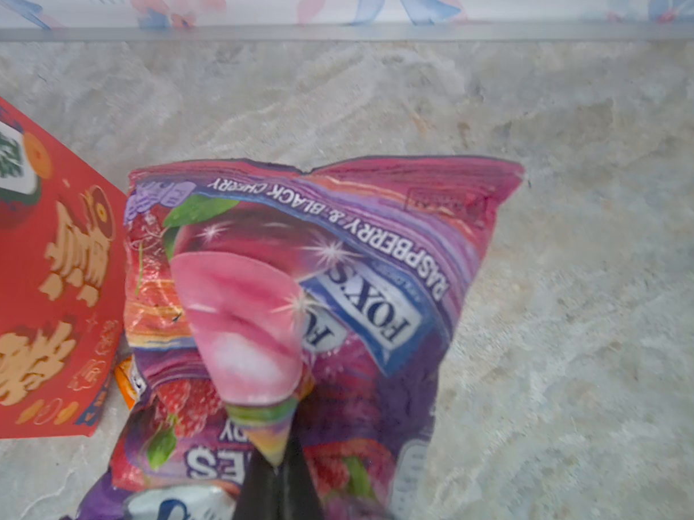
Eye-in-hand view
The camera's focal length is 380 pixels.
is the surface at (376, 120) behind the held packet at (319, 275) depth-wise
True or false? true
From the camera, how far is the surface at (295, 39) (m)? ~0.452m
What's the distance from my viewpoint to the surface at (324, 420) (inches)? ~3.5in
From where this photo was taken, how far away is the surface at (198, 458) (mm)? ~98mm
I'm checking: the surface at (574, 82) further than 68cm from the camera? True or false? false
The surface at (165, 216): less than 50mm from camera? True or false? false
